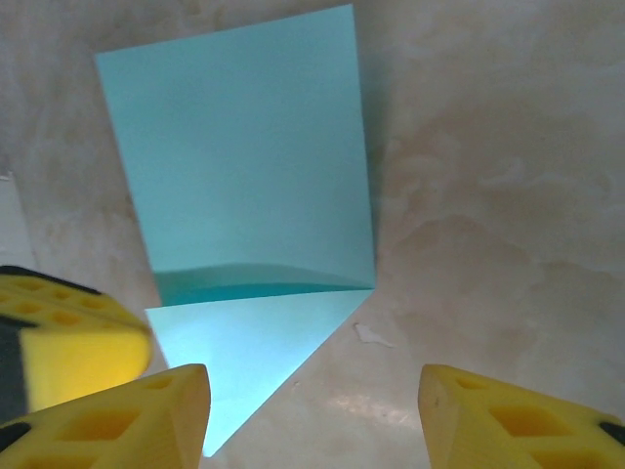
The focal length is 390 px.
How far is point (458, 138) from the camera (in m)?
0.125
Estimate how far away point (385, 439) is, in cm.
14.4
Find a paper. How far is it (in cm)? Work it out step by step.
Location: (237, 122)
Endpoints: (223, 31), (290, 373)
Apparent span = √((290 - 223)² + (373 - 31)²) = 349 px
Real span ≈ 13.6 cm
Depth = focal length · real span / apparent span = 390 · 13.6 / 349 = 15.2 cm
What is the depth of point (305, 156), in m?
0.142
